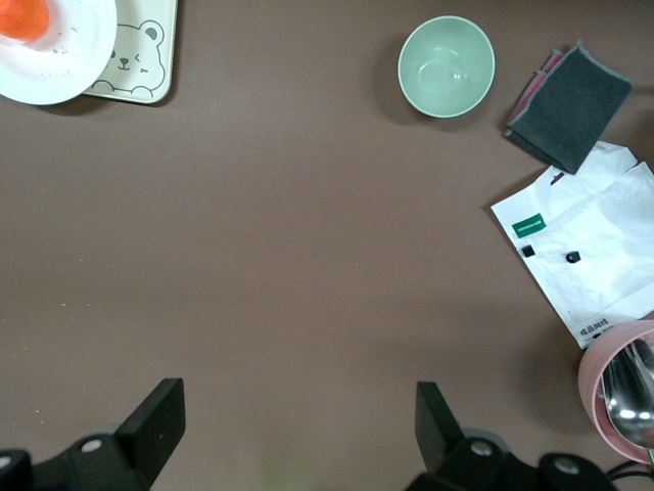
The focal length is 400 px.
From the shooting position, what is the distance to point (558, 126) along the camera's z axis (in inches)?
20.72

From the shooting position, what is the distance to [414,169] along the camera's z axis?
0.557m

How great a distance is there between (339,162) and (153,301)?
0.348 m

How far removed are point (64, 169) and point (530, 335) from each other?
2.395 feet

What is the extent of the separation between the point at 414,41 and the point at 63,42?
47.7 centimetres

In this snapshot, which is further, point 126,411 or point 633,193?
point 126,411

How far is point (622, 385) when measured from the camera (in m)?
0.541

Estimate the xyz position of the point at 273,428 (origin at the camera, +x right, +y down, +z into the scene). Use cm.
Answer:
(-9.0, 28.8, 62.7)

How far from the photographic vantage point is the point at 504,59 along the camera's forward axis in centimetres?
52.9

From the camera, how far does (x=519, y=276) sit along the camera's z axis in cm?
57.6

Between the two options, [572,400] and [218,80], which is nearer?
[218,80]

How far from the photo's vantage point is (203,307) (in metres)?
0.598

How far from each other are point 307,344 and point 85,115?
0.462 meters

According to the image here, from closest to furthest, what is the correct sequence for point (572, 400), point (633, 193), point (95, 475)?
point (95, 475), point (633, 193), point (572, 400)

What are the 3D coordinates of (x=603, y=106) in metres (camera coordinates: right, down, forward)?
(0.364, -0.187, 0.521)

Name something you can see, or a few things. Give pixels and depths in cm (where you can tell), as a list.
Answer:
- orange (20, 15)
- plate (72, 56): 54.4 cm

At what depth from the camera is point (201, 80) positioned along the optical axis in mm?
546

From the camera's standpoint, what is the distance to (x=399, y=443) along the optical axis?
62.5cm
